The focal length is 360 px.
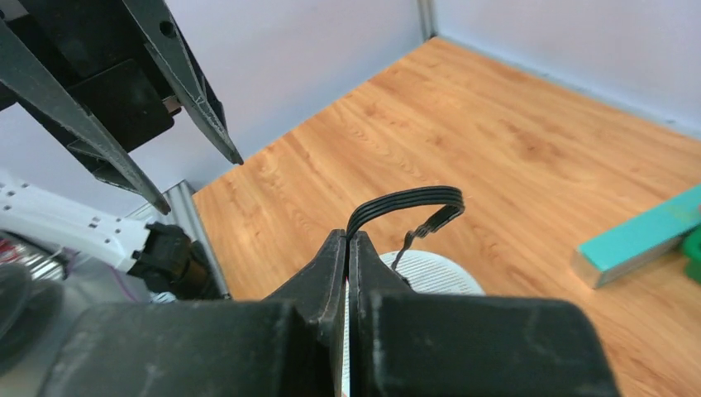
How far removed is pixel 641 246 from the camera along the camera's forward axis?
40.5 centimetres

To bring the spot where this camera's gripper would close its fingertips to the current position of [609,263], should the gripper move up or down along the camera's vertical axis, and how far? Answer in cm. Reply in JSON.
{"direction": "down", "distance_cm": 5.9}

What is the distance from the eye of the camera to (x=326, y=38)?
0.805 meters

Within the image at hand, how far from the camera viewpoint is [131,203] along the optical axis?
798 millimetres

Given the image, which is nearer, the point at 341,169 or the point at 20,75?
the point at 20,75

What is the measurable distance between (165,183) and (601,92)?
904 mm

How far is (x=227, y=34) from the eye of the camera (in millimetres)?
699

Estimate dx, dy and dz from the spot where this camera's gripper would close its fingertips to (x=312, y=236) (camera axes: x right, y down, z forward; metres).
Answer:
(-0.053, 0.052, 0.470)

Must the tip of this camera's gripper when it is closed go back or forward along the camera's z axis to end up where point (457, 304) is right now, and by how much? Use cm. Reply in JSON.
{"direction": "back", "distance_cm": 11.5}

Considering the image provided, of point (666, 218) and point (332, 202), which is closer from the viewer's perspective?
point (666, 218)

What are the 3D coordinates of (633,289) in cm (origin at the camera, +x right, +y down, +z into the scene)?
(34.6, 11.3, 42.4)

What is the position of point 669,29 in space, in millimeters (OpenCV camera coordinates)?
(453, -235, 496)

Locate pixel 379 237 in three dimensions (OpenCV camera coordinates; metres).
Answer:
(0.052, 0.067, 0.577)

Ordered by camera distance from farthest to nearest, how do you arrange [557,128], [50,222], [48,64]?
1. [557,128]
2. [50,222]
3. [48,64]

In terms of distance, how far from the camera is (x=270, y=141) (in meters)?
0.876

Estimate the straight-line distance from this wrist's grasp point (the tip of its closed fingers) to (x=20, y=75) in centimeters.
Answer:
16.4

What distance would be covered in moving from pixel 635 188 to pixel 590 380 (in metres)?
0.612

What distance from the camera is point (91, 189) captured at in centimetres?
73.5

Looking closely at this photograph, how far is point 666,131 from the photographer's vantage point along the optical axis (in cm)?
53.9

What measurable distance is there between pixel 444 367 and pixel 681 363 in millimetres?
509

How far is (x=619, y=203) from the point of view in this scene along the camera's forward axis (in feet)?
1.618

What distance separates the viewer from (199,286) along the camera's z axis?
1.910 feet

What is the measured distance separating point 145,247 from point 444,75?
0.670m

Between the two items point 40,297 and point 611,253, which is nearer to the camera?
point 611,253

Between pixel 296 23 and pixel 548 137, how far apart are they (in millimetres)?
547

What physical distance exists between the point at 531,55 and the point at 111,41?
0.747 meters

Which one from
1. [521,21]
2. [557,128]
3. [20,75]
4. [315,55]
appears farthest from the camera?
[315,55]
